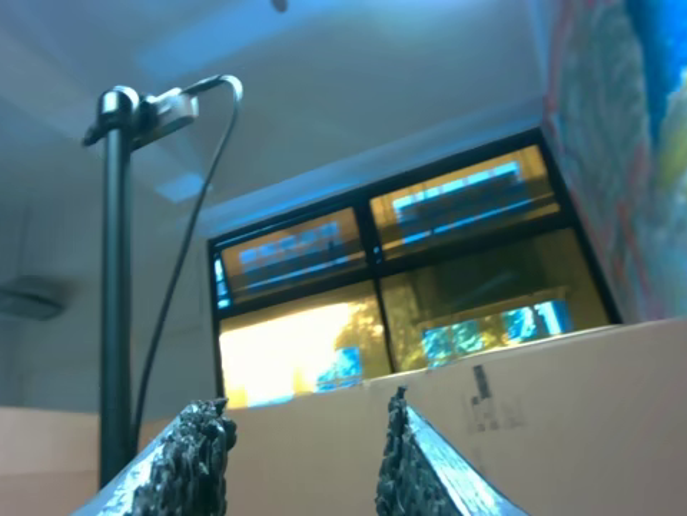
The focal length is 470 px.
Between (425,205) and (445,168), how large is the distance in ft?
0.946

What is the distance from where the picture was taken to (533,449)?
89.7 cm

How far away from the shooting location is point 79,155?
9.985ft

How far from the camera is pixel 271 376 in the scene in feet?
10.493

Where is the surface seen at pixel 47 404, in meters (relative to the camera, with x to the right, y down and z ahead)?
(-2.289, 1.137, 3.414)

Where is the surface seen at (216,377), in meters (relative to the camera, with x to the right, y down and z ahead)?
(-0.887, 0.834, 3.185)

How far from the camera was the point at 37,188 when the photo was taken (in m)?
3.311

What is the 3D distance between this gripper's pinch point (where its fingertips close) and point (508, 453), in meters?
0.939

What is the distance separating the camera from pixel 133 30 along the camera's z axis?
7.109 feet

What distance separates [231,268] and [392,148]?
4.958 ft

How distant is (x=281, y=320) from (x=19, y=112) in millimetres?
2110

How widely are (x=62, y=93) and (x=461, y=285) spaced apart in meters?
2.580

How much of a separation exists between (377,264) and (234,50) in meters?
1.603

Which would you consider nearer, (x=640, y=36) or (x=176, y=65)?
(x=640, y=36)

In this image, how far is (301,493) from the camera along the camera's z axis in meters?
1.021

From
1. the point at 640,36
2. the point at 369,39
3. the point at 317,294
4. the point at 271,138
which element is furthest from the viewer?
the point at 317,294

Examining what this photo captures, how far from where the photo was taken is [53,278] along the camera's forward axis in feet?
11.798

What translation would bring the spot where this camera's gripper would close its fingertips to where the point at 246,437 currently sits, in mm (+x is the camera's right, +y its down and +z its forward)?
(-229, 403, 1022)

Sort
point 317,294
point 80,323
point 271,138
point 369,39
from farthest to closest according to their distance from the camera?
point 80,323 > point 317,294 > point 271,138 > point 369,39

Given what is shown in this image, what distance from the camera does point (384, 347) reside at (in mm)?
3029

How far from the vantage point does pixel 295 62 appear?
2.420 meters

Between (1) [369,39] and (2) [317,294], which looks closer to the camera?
(1) [369,39]

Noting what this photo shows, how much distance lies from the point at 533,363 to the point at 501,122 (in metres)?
2.326

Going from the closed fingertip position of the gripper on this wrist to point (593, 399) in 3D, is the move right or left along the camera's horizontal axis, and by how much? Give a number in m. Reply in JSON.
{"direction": "right", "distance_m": 0.464}

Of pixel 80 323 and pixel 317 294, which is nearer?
pixel 317 294

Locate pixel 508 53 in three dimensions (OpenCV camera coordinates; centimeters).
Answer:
(86.4, -107.3, 249.3)

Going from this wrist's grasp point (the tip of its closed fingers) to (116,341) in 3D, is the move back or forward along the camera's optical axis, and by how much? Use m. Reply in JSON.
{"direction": "forward", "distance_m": 0.181}
